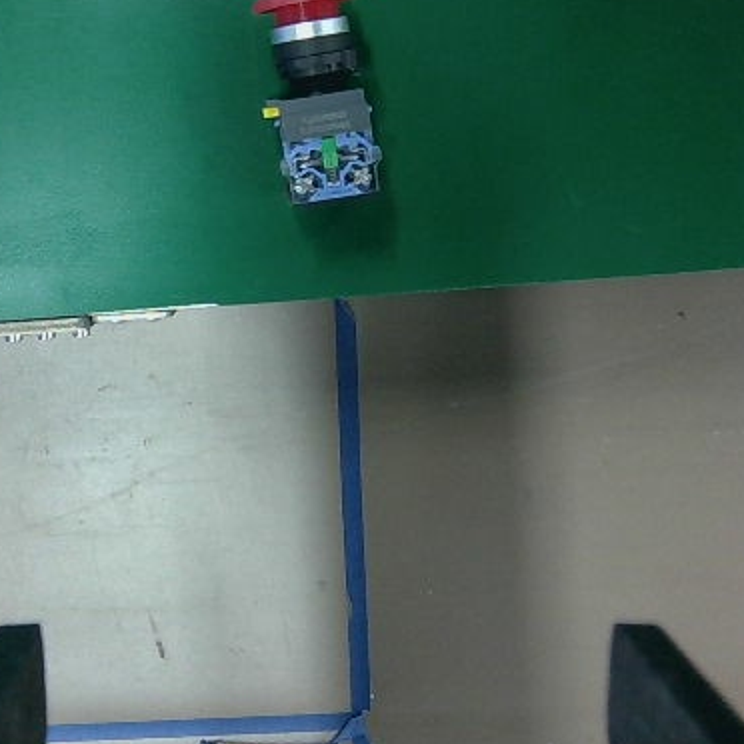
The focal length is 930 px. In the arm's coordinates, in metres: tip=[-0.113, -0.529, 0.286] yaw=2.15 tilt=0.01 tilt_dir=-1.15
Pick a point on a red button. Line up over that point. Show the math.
Red button: at (317, 95)
Going straight down, the gripper lands at: (301, 360)
Gap right in the image ≈ 0.007 m
Gap up in the image ≈ 0.117 m
Image right, in the arm's axes = (cos(yaw), sin(yaw)) = (cos(2.15), sin(2.15)) = (-0.547, 0.837)
Image up, in the arm's axes = (-sin(yaw), cos(yaw)) = (-0.837, -0.547)
Move = gap right * image right + gap up * image up = 0.007 * (-0.547, 0.837) + 0.117 * (-0.837, -0.547) = (-0.102, -0.058) m
Target = tip + move = (-0.113, -0.529) + (-0.102, -0.058) = (-0.215, -0.587) m
Distance to move = sqrt((-0.102)^2 + (-0.058)^2) = 0.117 m
Lined up already (within 0.02 m)? 0.117 >= 0.02, so no
